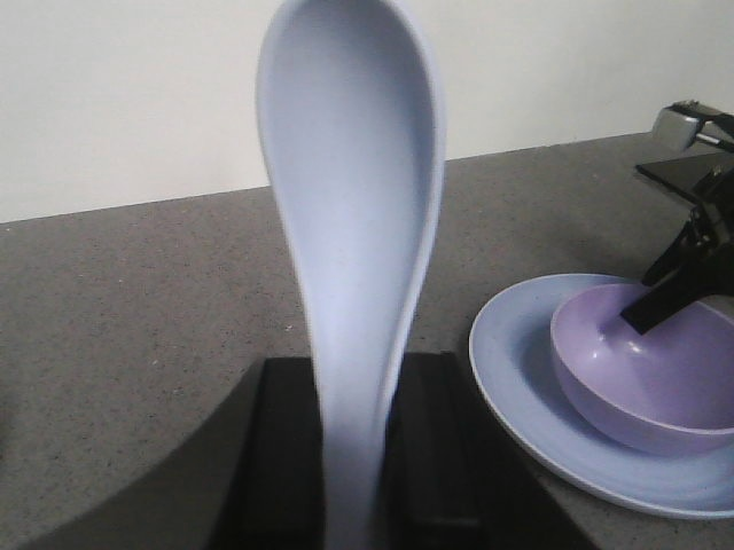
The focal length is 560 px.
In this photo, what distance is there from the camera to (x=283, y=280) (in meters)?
0.543

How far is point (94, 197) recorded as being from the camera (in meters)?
0.653

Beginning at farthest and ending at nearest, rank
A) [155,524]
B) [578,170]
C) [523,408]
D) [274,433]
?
[578,170]
[523,408]
[274,433]
[155,524]

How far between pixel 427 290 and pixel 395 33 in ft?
1.434

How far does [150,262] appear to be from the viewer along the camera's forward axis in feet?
1.860

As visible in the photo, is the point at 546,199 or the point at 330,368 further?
the point at 546,199

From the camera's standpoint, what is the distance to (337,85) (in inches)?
4.41

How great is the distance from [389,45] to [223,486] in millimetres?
80

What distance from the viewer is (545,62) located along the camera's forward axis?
2.458 feet

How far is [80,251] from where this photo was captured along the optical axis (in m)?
0.585

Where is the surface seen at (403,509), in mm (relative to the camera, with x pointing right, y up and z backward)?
(6, -34, -75)

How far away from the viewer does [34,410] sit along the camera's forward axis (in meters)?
0.409

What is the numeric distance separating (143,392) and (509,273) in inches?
13.54

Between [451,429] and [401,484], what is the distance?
0.043 feet

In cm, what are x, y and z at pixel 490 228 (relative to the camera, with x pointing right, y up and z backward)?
(15.0, 2.6, -62.6)

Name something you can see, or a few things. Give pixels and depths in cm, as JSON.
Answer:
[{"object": "pale blue-white spoon", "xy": [350, 229], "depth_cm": 11.4}, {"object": "lavender bowl", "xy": [642, 379], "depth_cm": 42.0}, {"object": "pale blue plate", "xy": [516, 367], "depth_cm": 43.3}]

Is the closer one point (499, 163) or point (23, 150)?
point (23, 150)

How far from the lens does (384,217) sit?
0.113 metres
